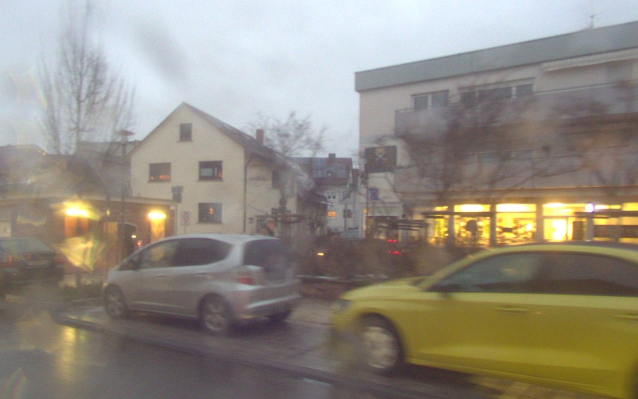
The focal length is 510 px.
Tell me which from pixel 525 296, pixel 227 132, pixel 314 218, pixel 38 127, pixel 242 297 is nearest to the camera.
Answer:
pixel 525 296

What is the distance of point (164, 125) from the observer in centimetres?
3348

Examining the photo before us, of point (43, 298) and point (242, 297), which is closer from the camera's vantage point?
point (242, 297)

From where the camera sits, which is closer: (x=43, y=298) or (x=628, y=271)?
(x=628, y=271)

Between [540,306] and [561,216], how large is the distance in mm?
21597

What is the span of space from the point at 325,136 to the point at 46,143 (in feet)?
24.0

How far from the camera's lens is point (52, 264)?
12.0m

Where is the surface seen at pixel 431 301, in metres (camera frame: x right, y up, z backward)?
(1.10, -0.99, -5.17)

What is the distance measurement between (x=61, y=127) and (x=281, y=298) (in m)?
6.65

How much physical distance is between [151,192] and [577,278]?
31952 millimetres

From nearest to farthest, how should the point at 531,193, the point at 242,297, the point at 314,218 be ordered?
the point at 242,297, the point at 531,193, the point at 314,218

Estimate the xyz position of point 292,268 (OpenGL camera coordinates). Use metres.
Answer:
(-0.43, -1.05, -7.81)

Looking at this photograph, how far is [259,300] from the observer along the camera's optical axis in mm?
7278

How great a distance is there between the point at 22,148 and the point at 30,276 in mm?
46918

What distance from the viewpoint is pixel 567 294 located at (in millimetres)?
4517

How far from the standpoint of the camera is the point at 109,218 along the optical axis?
52.4ft

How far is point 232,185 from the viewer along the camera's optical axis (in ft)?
105

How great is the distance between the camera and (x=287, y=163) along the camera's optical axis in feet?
45.6

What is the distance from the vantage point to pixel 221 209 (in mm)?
32211

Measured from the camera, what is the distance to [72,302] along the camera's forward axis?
974 cm

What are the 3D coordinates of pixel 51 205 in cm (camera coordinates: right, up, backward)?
(-981, -21, -1766)

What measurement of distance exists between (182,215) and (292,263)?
2366 centimetres

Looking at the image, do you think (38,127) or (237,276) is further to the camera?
(38,127)
